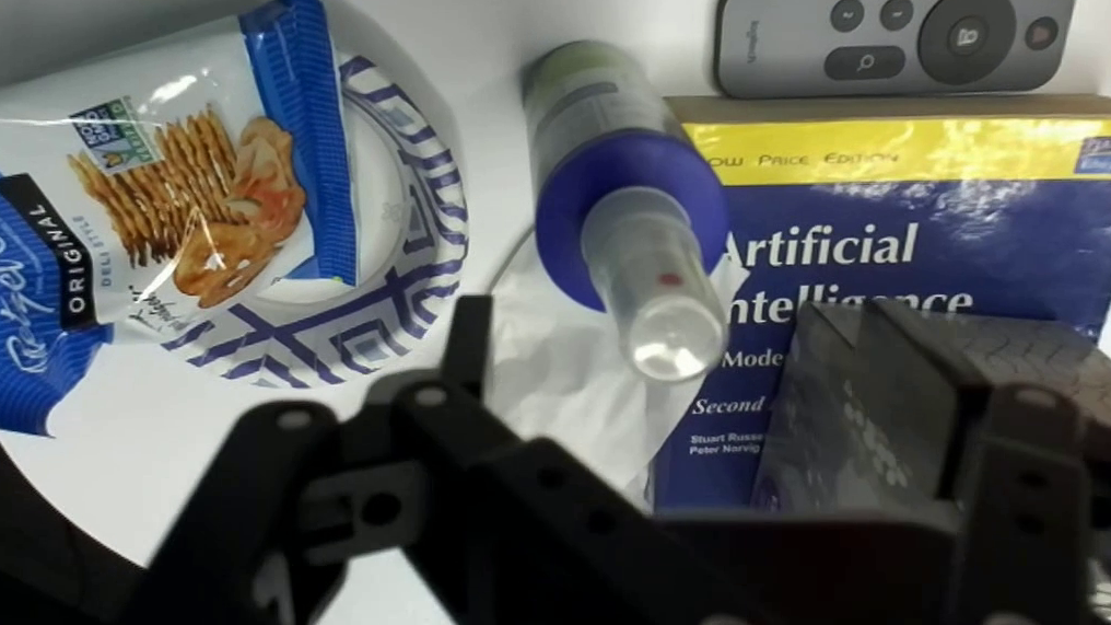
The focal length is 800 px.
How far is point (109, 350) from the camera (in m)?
0.371
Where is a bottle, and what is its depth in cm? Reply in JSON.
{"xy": [622, 165], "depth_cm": 19.5}
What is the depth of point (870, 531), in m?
0.094
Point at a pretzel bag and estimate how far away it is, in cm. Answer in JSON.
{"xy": [148, 187], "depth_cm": 27.3}
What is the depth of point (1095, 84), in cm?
33.1
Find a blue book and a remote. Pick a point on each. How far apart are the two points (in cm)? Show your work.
Blue book: pixel (925, 208), depth: about 30.6 cm
Remote: pixel (897, 35), depth: about 31.2 cm
Offset in the image plane: about 6.8 cm
Depth offset = 31.2 - 30.6 = 0.6 cm
Distance = sqrt(offset in the image plane^2 + depth offset^2) = sqrt(6.8^2 + 0.6^2) = 6.8 cm
